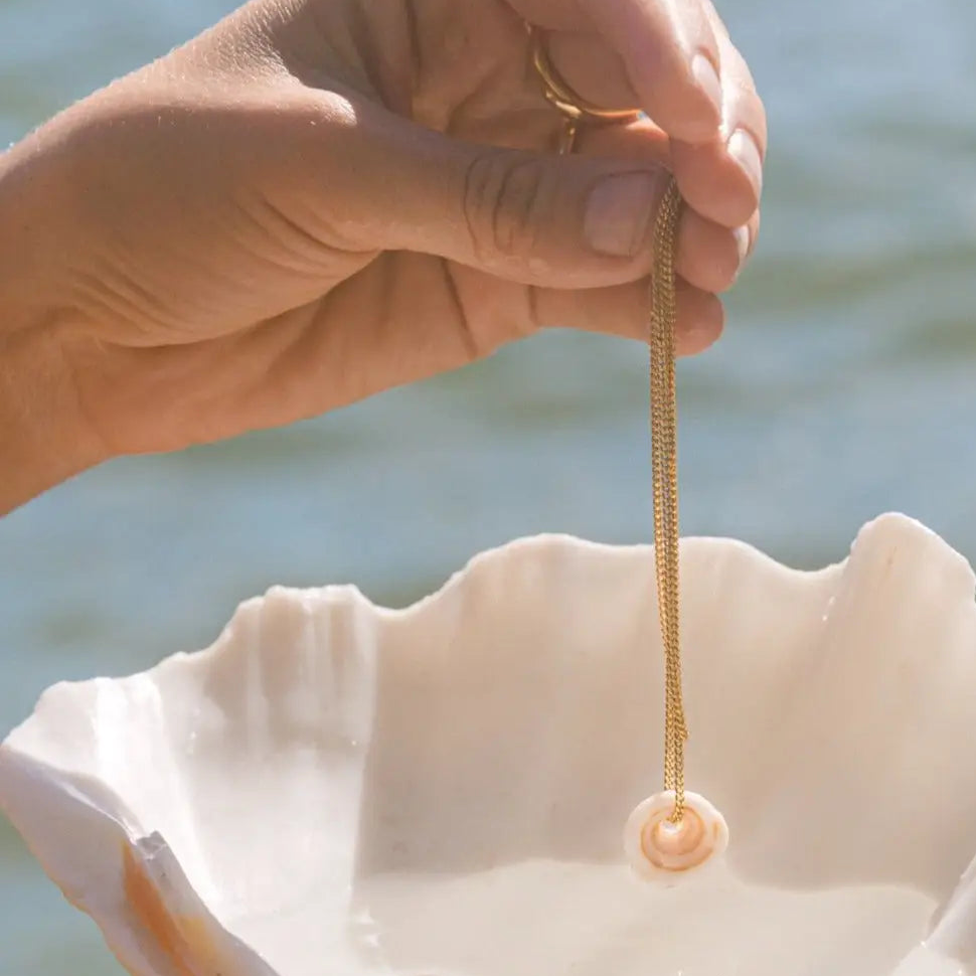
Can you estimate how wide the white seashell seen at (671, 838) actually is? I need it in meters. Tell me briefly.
The white seashell seen at (671, 838): about 0.017 m.
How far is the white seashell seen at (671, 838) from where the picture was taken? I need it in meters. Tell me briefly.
About 0.493 m from the camera.
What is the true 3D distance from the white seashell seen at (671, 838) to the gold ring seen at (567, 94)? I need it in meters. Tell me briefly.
My estimate is 0.135 m.
